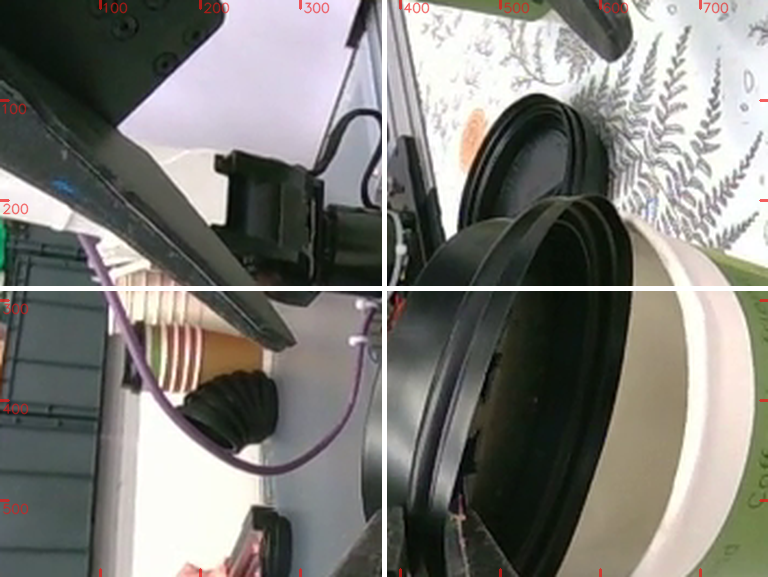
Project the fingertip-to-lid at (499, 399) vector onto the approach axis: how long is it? 1.7 centimeters
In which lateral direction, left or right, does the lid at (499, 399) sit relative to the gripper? right
